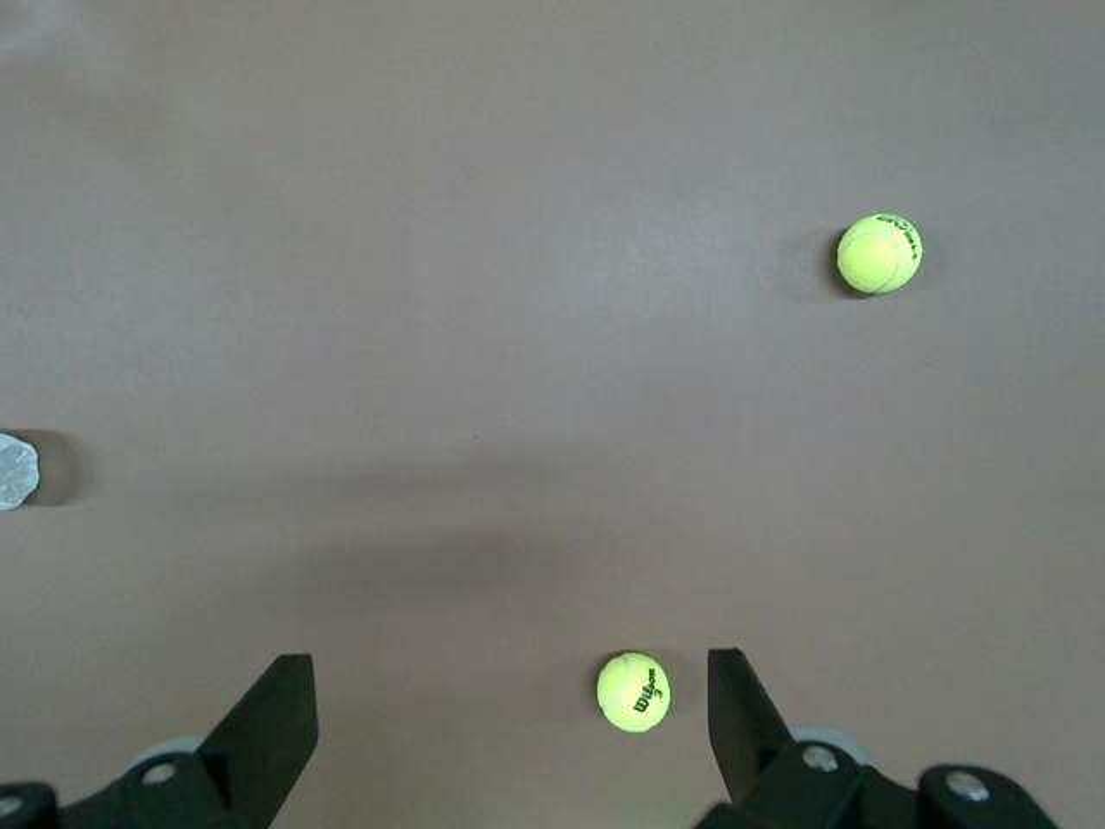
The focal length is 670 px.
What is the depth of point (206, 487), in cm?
65.2
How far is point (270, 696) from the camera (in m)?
0.128
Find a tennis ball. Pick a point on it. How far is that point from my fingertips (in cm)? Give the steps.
Where the fingertips would meet: at (512, 660), depth ≈ 16.4 cm
Tennis ball: at (634, 695), depth ≈ 60.2 cm
Forward = object depth − fingertip depth = 60.2 − 16.4 = 43.8 cm
Right of the fingertips ≈ 8.2 cm
Down from the fingertips ≈ 19.1 cm
Total distance = √(forward² + right² + down²) = √(43.8² + 8.2² + 19.1²) = 48.5 cm
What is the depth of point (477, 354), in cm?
63.1
